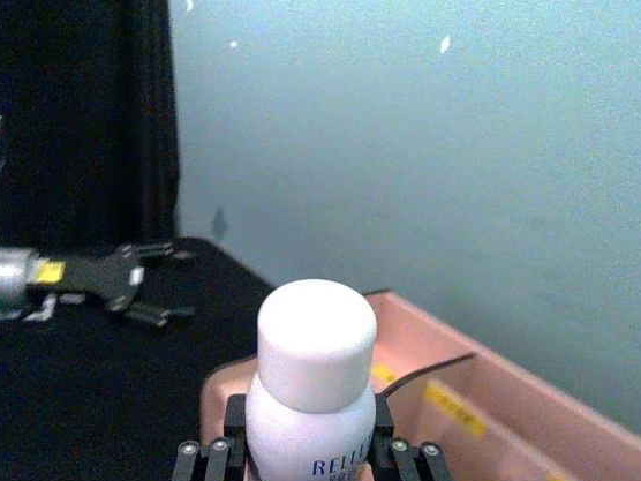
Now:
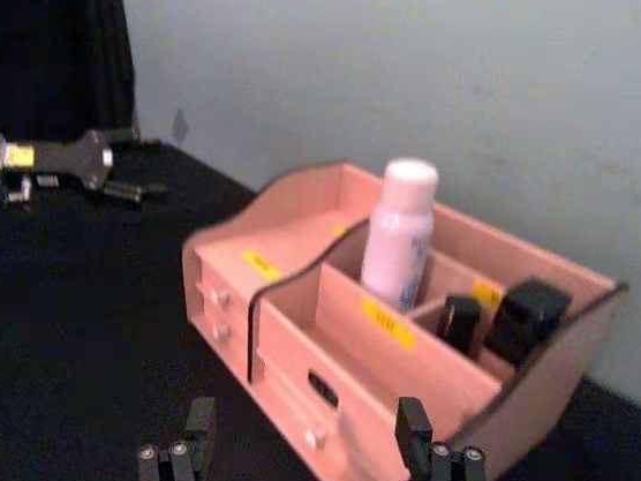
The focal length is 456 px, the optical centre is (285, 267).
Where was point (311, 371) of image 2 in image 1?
out of view
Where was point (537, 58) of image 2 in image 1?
[610, 197]
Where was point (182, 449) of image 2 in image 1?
on the gripper
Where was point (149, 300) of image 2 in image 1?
[165, 432]
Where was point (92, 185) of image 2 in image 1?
[117, 307]
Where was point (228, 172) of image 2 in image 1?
[264, 275]
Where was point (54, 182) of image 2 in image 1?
[79, 300]
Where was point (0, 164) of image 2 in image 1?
[27, 280]
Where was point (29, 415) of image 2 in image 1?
out of view
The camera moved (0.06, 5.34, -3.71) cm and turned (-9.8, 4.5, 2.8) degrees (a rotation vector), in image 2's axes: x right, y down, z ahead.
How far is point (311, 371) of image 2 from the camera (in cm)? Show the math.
Match in image 1: out of view, so can't triangulate
Estimated depth ≈ 29.8 cm
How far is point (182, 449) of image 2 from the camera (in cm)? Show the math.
Match in image 1: it moves with the camera, so can't triangulate
Estimated depth ≈ 13.7 cm
